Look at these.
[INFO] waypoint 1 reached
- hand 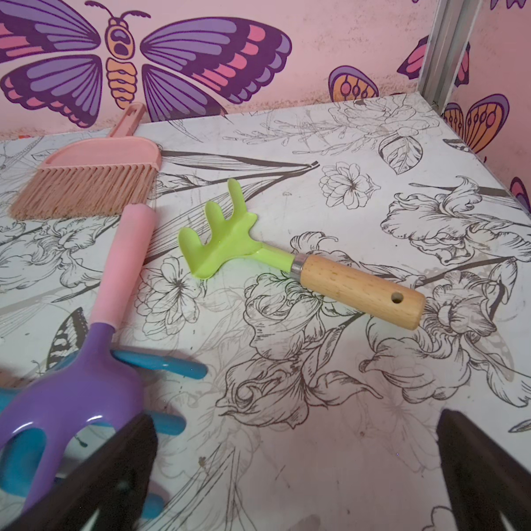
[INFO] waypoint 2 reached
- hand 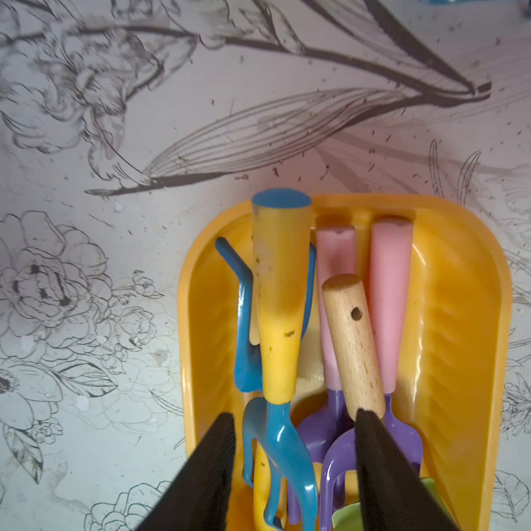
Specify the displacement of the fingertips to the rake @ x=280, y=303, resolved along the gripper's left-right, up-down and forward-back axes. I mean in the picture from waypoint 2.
left 0.3 inches; up 0.5 inches; forward 1.8 inches
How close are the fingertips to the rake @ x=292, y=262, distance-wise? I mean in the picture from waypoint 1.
5.0 inches
